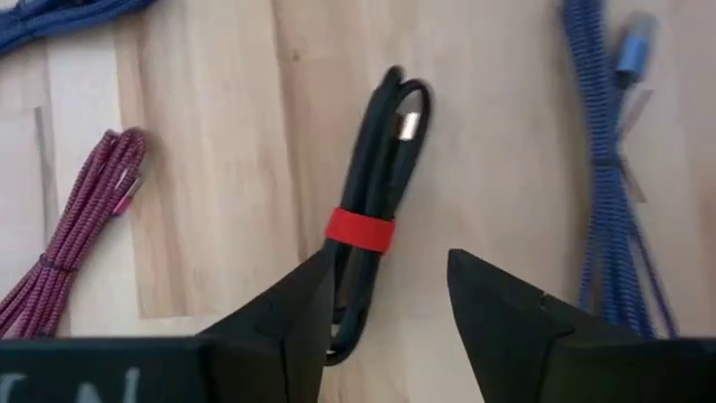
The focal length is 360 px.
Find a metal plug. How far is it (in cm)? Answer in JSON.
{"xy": [411, 123], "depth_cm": 16.5}
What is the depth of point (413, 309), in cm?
17.4
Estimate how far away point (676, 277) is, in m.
0.161
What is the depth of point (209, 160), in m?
0.188
